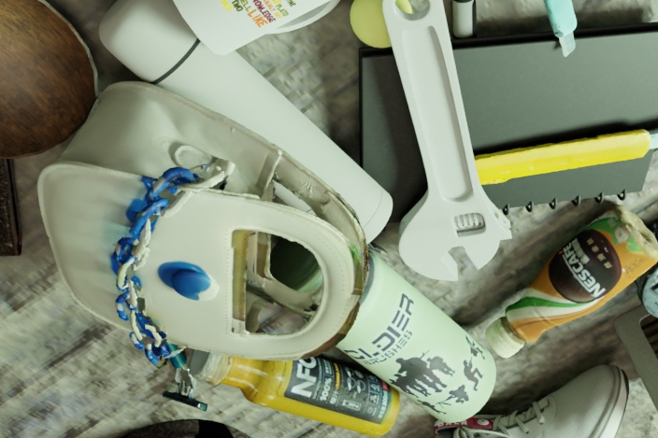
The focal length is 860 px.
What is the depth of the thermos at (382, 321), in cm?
69.7
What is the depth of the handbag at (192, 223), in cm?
54.3
